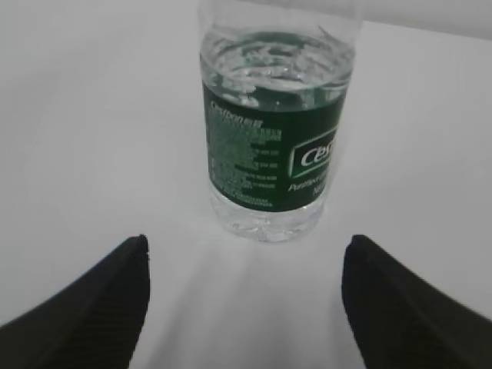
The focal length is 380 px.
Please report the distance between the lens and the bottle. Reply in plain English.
The camera is 13.2 centimetres from the bottle.

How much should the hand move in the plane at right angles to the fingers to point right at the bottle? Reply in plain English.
The move is 1.3 centimetres to the right and 5.5 centimetres up.

